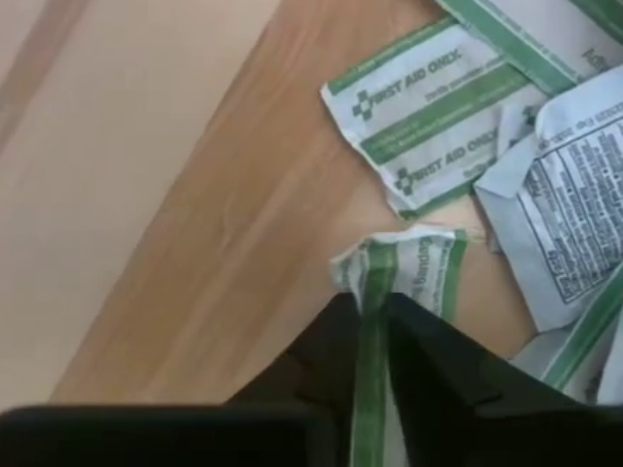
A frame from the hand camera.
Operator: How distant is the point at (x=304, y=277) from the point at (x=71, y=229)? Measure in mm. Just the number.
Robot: 43
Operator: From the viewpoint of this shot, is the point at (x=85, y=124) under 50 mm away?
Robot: No
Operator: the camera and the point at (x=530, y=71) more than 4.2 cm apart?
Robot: Yes
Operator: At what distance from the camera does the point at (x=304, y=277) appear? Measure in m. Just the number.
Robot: 0.084
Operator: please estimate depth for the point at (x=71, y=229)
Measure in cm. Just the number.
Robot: 8.4
